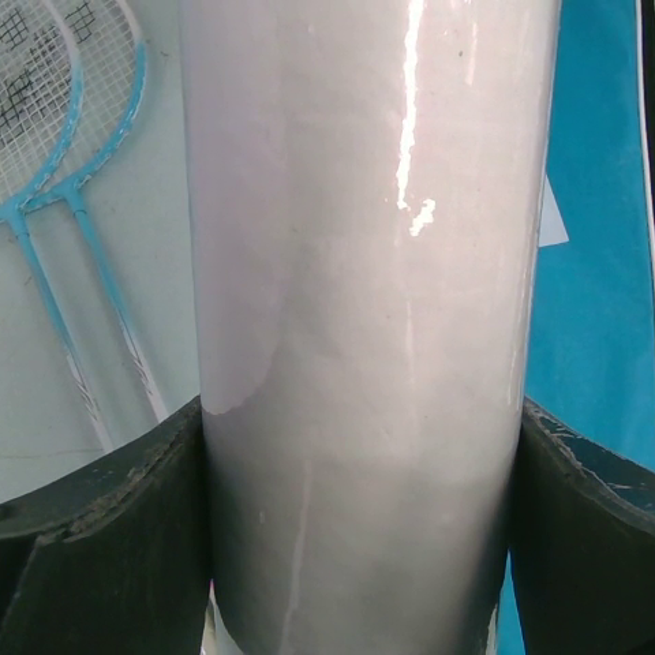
Input: How far off is the long white tube at (369, 103) from the hand's fingertips, in millimetres? Digits only.
Output: 85
